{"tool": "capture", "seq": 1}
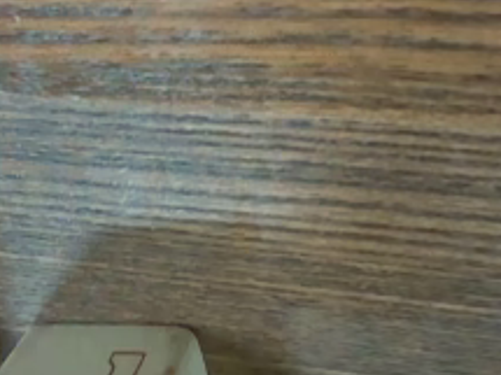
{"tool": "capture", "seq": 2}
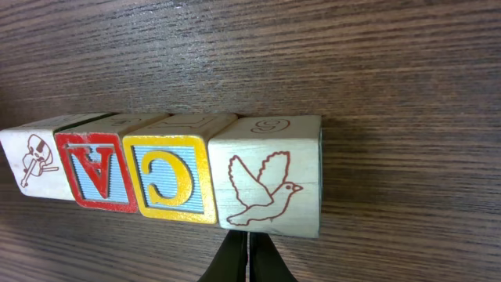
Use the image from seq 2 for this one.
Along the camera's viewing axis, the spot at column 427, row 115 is 7.8 centimeters out.
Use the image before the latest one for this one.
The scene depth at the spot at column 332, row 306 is 10.7 centimeters.
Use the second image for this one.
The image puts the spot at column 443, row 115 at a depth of 7.7 centimeters.
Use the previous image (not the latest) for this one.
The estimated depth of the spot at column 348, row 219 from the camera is 10.0 centimeters.
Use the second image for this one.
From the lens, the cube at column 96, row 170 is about 8.7 centimeters away.
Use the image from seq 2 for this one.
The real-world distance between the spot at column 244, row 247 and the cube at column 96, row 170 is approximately 5.7 centimeters.
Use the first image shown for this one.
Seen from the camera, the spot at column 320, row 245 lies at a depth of 10.2 centimeters.
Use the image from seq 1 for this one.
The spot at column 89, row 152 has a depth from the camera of 10.3 centimeters.
